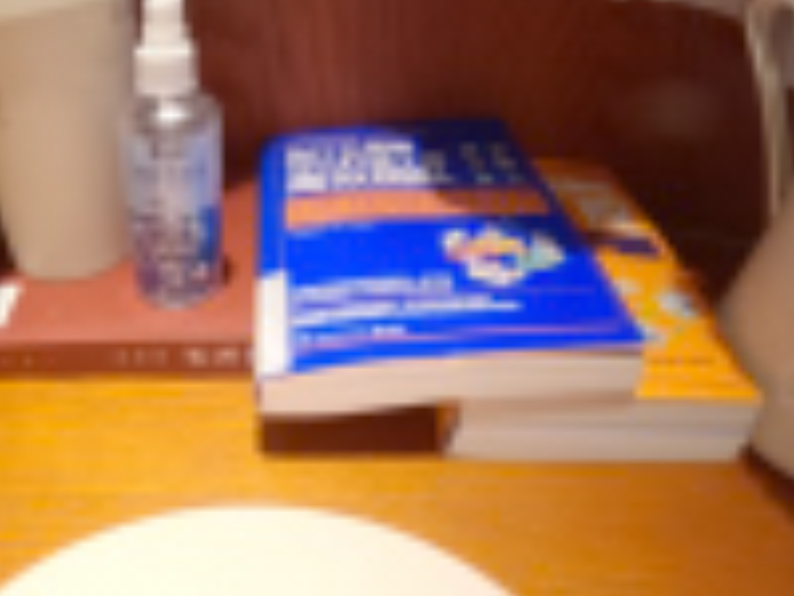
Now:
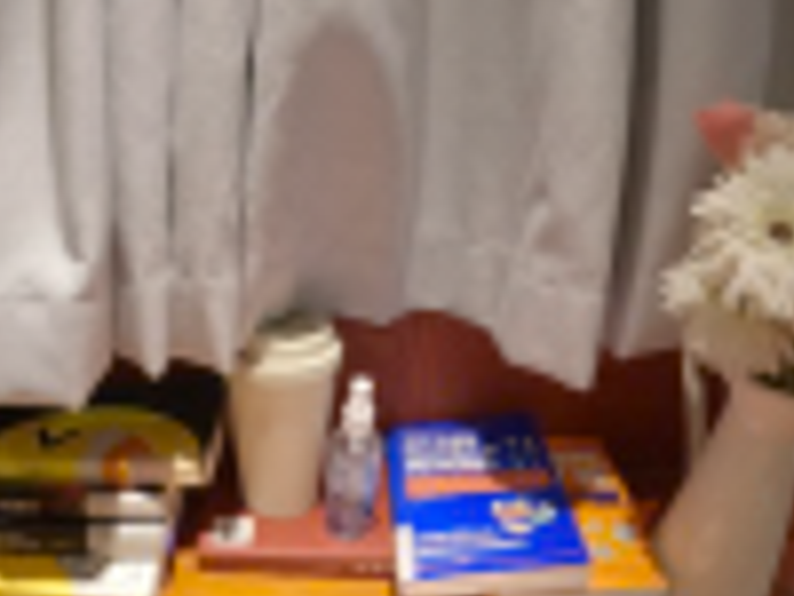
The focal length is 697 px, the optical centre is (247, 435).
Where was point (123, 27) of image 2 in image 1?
out of view
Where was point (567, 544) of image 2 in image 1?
[588, 306]
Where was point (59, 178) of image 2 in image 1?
out of view
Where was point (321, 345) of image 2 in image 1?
out of view
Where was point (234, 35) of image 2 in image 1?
out of view
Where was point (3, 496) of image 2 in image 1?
out of view
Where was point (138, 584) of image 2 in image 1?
out of view
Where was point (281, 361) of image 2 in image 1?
out of view
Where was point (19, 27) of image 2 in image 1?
out of view
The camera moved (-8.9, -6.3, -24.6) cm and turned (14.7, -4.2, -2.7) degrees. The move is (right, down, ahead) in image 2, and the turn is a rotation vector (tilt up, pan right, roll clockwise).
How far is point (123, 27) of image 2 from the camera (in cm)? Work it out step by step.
In image 1: out of view, so can't triangulate
Estimated depth ≈ 33.9 cm
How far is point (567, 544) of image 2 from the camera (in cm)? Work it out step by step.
In image 1: (588, 306)
Lens distortion: too large to triangulate
Estimated depth ≈ 48.0 cm
